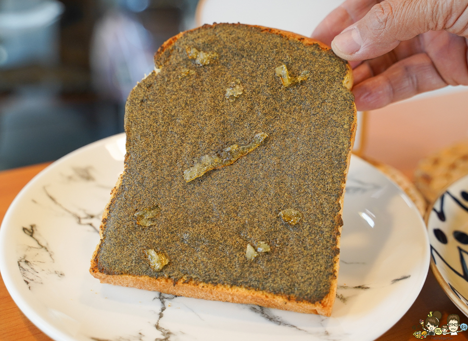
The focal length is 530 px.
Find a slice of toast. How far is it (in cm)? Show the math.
Position in the image: (234, 172)
Endpoints: (196, 297), (275, 30)
Size in the image = √((275 − 196)² + (297 − 30)²) = 278 px
Real size ≈ 12.2 cm
Depth = focal length × real size ÷ size in the image = 530 × 12.2 ÷ 278 = 23.3 cm
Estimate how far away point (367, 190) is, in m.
0.292
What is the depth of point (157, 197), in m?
0.232
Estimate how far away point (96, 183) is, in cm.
29.2
